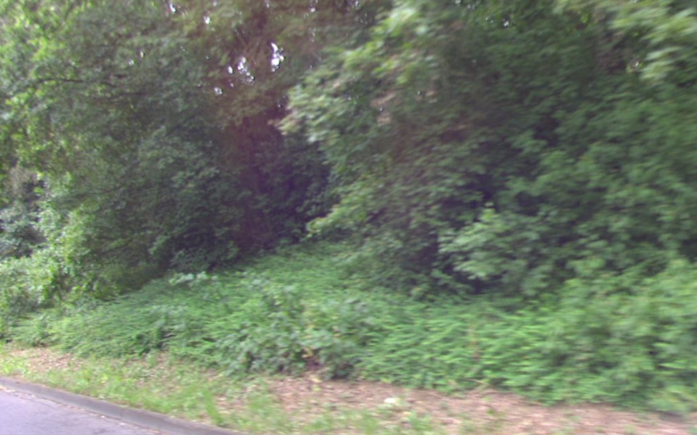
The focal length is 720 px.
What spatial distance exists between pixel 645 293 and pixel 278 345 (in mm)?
4430

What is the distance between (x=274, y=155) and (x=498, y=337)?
1102cm

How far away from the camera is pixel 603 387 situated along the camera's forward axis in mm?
5634

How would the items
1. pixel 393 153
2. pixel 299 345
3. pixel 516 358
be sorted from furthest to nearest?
pixel 393 153 > pixel 299 345 > pixel 516 358

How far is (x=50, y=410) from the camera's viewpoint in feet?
32.1

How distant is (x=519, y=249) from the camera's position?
7.82 metres

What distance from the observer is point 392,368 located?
7535 mm

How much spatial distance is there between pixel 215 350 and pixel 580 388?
240 inches

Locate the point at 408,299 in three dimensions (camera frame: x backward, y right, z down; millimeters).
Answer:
(-8382, 707, 929)

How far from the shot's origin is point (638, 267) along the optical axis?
25.6ft

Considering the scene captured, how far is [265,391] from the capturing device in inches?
331

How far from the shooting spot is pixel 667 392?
5.38 m

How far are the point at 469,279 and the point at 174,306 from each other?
593 centimetres

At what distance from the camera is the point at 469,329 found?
24.2 ft

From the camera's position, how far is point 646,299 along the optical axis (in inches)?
254

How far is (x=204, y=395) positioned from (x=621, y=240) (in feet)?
16.5

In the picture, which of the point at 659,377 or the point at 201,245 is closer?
the point at 659,377

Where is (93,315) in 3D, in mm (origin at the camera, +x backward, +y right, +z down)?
(-15026, -4989, 1929)

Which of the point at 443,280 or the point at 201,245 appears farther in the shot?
the point at 201,245

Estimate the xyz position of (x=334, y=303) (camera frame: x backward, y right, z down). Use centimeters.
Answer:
(-914, -16, 106)

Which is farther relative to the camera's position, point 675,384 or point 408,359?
point 408,359

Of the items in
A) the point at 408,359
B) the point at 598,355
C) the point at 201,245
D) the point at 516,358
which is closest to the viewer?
the point at 598,355

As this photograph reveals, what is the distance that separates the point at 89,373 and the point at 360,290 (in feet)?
16.6
